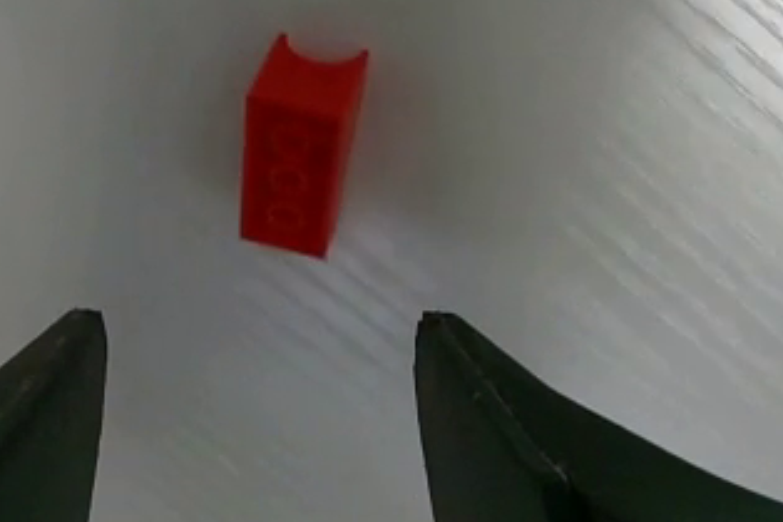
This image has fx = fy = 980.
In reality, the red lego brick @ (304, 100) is 1.7 centimeters wide.
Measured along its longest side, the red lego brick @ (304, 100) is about 3.3 centimeters.
